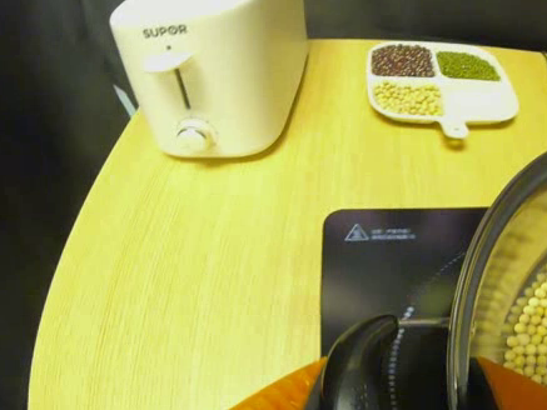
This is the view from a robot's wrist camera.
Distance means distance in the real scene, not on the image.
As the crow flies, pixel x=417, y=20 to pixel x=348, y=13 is 4 inches.
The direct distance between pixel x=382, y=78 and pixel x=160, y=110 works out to 9 inches.
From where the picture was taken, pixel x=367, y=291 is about 8 inches away.
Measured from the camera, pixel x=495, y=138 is 13 inches away.
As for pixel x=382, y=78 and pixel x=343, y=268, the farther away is pixel x=382, y=78.
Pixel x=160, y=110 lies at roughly 12 inches from the camera.
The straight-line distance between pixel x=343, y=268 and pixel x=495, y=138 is 9 inches.
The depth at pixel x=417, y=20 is 17 inches.
